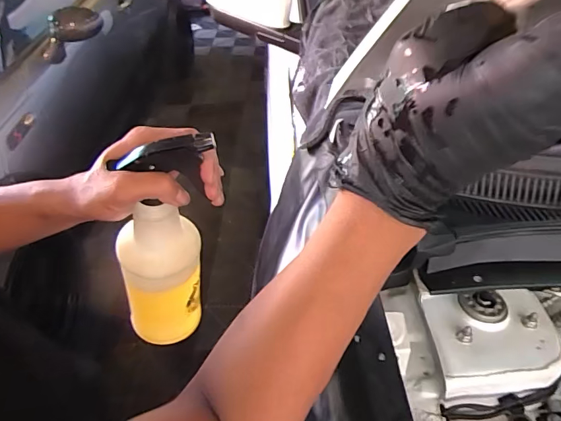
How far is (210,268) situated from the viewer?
1994 millimetres

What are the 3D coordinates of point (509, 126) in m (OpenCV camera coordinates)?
(0.087, -0.032, 0.161)

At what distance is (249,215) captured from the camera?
249.5cm

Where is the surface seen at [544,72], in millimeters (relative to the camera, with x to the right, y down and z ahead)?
(92, -48, 147)

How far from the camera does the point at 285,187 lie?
79.6 centimetres

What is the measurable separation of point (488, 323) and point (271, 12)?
0.786m

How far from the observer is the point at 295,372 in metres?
0.274

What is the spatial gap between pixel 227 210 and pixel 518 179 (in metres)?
2.097

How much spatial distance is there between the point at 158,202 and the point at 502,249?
49.6 cm

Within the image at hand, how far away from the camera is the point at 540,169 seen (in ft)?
2.118

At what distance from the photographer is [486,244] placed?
1.999ft

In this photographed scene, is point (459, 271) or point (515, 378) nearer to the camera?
point (515, 378)

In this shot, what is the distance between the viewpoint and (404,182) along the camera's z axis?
7.81 inches

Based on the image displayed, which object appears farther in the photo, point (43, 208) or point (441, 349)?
point (441, 349)

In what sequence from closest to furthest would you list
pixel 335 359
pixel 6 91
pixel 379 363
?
1. pixel 335 359
2. pixel 379 363
3. pixel 6 91

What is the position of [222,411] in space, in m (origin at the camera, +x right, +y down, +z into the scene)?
(-0.040, 0.139, 0.292)

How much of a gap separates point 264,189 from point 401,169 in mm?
2539

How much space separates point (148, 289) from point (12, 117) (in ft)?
4.363

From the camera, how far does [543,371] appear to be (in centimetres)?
55.0

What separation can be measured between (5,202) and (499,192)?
0.673m

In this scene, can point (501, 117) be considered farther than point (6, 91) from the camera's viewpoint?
No

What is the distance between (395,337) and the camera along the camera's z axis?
1.767ft

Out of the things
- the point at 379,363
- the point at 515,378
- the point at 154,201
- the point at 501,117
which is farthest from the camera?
the point at 515,378
